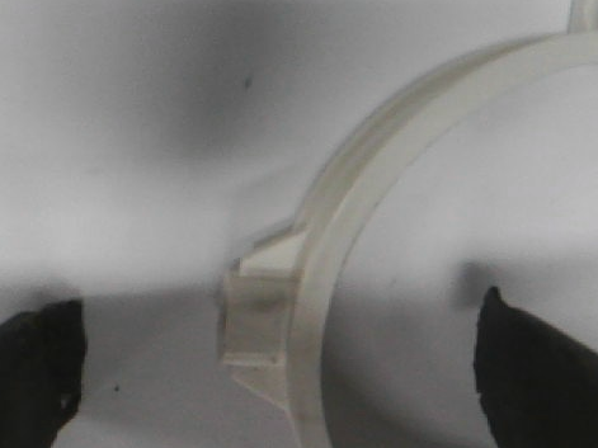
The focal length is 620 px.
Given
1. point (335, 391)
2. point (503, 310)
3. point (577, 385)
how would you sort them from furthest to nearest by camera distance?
point (335, 391) → point (503, 310) → point (577, 385)

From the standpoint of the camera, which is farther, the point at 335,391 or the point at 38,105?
the point at 335,391

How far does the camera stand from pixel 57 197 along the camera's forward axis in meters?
0.116

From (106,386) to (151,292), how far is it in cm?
2.1

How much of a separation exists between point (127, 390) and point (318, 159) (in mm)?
61

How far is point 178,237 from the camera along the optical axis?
12.2 centimetres

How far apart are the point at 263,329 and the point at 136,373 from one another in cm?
3.1

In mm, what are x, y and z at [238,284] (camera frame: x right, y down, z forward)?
(-11, 11, 113)

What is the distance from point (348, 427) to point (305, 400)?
2.4 cm

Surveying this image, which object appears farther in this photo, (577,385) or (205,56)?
(205,56)

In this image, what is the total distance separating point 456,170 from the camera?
0.132 metres

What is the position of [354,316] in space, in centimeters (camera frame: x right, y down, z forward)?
(1.2, 2.0, 13.3)

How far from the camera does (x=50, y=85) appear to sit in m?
0.111

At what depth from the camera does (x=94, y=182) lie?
0.382ft

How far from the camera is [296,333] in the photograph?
0.369 ft

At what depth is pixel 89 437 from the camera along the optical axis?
12.6cm

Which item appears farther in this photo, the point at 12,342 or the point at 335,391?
the point at 335,391

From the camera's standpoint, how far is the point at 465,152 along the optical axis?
0.132m

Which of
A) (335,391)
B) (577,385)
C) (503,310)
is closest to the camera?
(577,385)

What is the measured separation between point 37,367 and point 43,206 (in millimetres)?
35

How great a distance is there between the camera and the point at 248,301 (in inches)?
4.44

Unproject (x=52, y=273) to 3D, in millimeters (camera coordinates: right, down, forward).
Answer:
(-47, 10, 118)

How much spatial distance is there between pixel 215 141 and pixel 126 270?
1.22 inches
